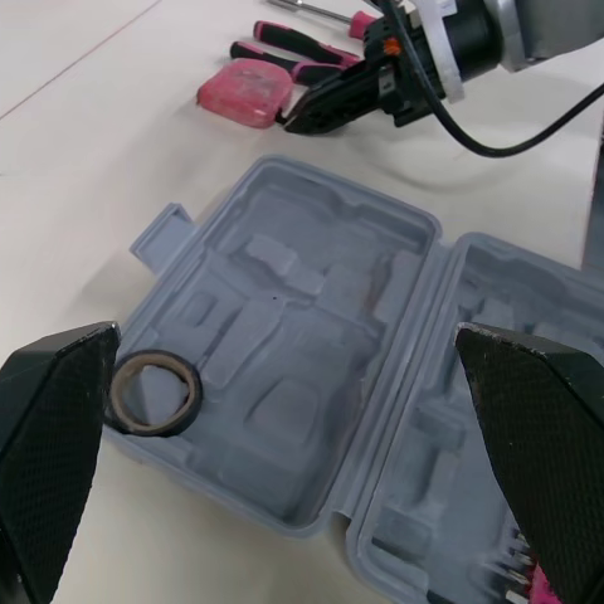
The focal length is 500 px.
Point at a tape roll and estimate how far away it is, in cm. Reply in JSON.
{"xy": [121, 418], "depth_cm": 21.8}
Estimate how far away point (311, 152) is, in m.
0.344
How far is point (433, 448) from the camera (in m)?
0.221
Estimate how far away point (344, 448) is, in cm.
21.7
